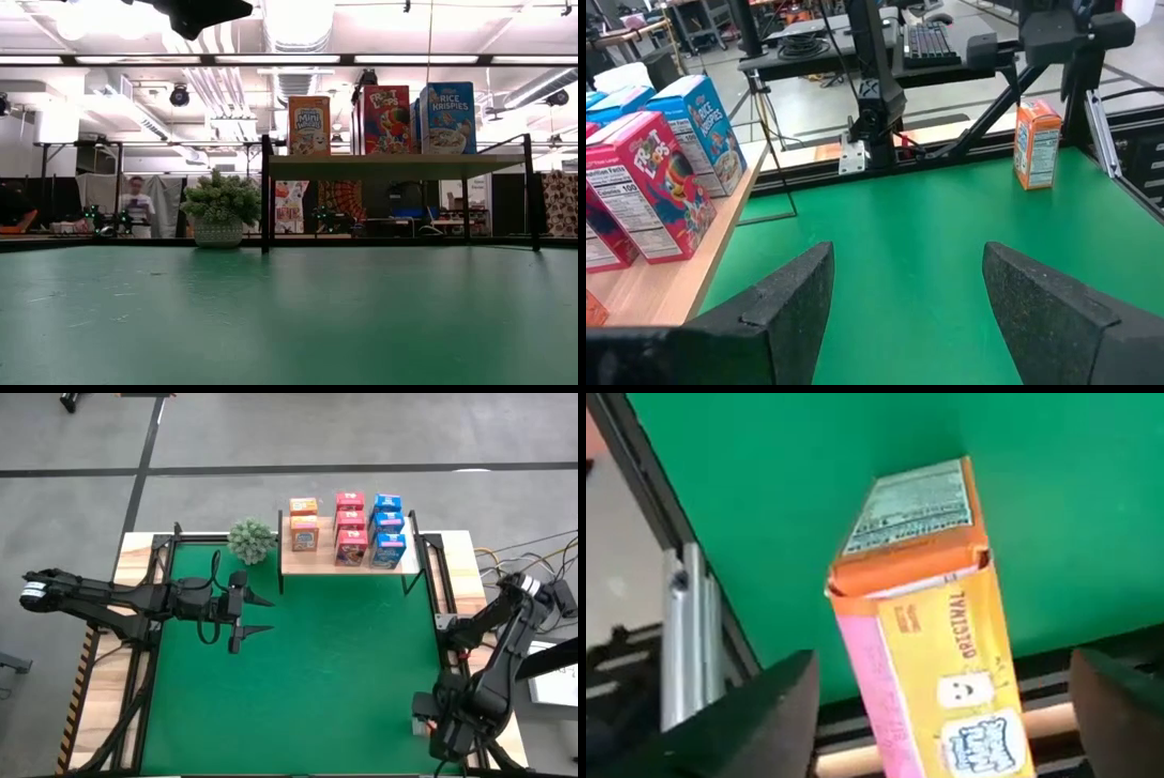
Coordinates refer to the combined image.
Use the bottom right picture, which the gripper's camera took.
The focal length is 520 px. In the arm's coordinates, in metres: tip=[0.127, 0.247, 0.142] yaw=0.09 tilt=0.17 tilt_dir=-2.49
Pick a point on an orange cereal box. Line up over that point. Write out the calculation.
Orange cereal box: pixel (928, 664)
Going straight down, the gripper lands at: (963, 641)
Offset right in the picture ≈ -0.009 m
Offset up in the picture ≈ -0.007 m
Picture right, in the arm's axes = (cos(yaw), sin(yaw)) = (cos(0.09), sin(0.09)) = (0.996, 0.090)
Picture up, in the arm's axes = (-sin(yaw), cos(yaw)) = (-0.090, 0.996)
Move = offset right × picture right + offset up × picture up = -0.009 × (0.996, 0.090) + (-0.007) × (-0.090, 0.996) = (-0.008, -0.008) m
Target = tip + move = (0.127, 0.247) + (-0.008, -0.008) = (0.119, 0.239) m
Length of the move = √((-0.008)² + (-0.008)²) = 0.011 m
Lined up before the move (within 0.02 m)? 0.011 < 0.02, so yes
